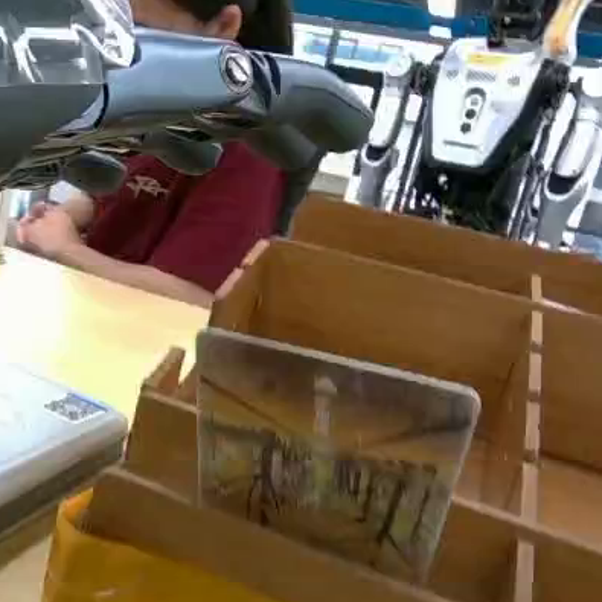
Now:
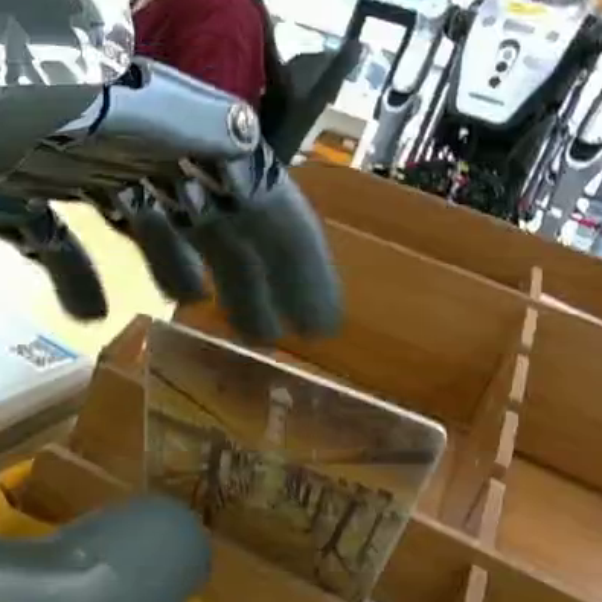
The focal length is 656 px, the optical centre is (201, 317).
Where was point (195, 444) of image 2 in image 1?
[247, 448]
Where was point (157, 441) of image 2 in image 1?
[210, 451]
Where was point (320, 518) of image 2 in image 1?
[371, 505]
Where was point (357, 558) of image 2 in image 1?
[410, 540]
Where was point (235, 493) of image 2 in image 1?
[288, 492]
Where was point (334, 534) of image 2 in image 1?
[386, 518]
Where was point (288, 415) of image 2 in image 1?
[333, 403]
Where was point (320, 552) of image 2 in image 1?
[375, 542]
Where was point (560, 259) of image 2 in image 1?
[555, 266]
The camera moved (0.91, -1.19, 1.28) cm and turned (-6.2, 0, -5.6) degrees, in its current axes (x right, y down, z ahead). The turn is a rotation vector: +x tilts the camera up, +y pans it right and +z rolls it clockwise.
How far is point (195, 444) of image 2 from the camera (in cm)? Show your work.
Same point in image 1: (247, 448)
Lens distortion: small
Corrected for the turn = (247, 448) rotated by (6.2, 0, 5.6) degrees = (237, 379)
Parallax in y = 379 - 444 = -65 px
Pixels from centre = 379 - 317 = 62 px
Depth = (focal length * move down - pixels from centre * move ahead) / parallax = (656 * (-1.19) - 62 * 1.28) / (-65) = (-780.64 - 79.36) / (-65) = -860 / (-65) = 13.2 cm
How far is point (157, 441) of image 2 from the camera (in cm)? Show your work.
Same point in image 1: (210, 451)
Lens distortion: small
Corrected for the turn = (210, 451) rotated by (6.2, 0, 5.6) degrees = (200, 379)
Parallax in y = 379 - 441 = -62 px
Pixels from centre = 379 - 317 = 62 px
Depth = (focal length * move down - pixels from centre * move ahead) / parallax = (656 * (-1.19) - 62 * 1.28) / (-62) = (-780.64 - 79.36) / (-62) = -860 / (-62) = 13.9 cm
